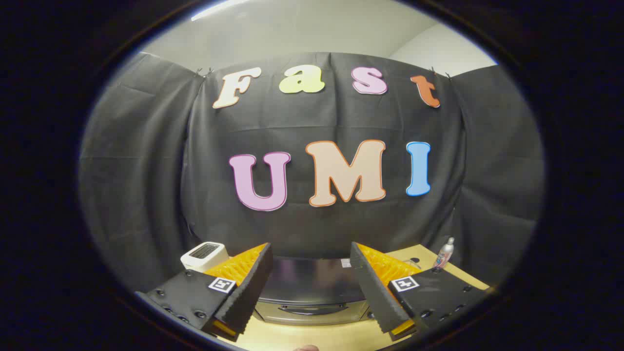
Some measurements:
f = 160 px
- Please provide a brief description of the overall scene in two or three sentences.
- The photo is a wide, circular fisheye view of a work surface in front of a dark curtain decorated with large, colourful letters. Two black and orange gripper fingers bearing square black-and-white markers extend into the lower part of the view. Between and around them are a dark appliance with a handle, a small white appliance-like object and a small bottle.
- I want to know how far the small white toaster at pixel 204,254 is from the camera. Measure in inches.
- About 16.5 inches.
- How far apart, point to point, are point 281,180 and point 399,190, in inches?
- About 21.5 inches.
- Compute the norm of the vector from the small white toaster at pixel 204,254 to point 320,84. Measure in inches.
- That's roughly 38.6 inches.
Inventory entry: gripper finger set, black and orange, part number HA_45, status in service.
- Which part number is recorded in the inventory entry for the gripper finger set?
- HA_45
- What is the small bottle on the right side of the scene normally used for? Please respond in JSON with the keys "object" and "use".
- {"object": "bottle", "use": "holding liquid"}
